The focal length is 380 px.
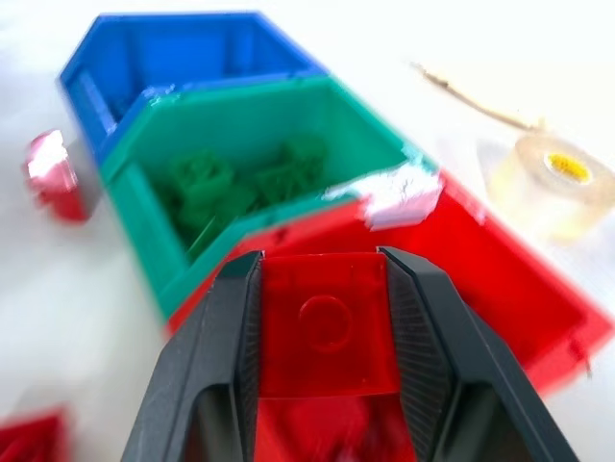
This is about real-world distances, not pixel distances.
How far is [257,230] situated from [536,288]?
14.3 centimetres

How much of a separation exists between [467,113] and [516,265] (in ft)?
1.03

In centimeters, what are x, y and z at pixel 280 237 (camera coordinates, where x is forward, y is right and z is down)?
(16.6, -1.0, 0.3)

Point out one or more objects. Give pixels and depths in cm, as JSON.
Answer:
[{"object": "square red block", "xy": [324, 323], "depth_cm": 8.9}]

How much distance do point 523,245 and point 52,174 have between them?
0.28 m

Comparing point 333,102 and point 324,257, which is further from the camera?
point 333,102

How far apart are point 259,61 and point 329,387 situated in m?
0.32

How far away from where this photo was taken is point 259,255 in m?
0.10

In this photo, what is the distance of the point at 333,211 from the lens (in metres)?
0.18

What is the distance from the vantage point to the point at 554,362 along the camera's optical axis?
0.15 meters

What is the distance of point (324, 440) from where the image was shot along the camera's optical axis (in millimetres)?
155

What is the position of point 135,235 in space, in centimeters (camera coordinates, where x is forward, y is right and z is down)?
(21.3, -9.4, 0.3)

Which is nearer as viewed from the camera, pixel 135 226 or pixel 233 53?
pixel 135 226

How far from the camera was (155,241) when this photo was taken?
0.673 feet

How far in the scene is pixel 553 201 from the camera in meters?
0.32

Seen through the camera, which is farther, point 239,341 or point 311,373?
point 311,373

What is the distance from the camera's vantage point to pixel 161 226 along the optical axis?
0.20m

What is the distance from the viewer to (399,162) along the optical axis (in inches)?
9.18
